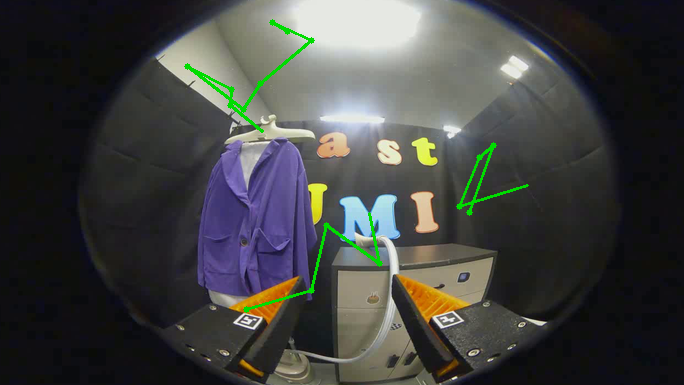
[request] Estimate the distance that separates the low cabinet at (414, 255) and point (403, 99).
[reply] Approx. 2939 mm.
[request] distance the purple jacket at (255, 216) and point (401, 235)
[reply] Approx. 811 mm.
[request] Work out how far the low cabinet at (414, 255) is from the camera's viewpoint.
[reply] Approx. 534 mm.
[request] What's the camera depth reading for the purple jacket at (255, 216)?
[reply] Approx. 468 mm.
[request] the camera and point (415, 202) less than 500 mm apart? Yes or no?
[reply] No.
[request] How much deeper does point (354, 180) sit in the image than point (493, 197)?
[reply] Approx. 437 mm.
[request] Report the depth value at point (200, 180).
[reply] Approx. 928 mm.
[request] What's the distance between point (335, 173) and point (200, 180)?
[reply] Approx. 931 mm.
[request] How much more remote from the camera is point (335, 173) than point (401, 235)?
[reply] Approx. 178 mm.
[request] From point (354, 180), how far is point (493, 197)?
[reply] Approx. 842 mm.
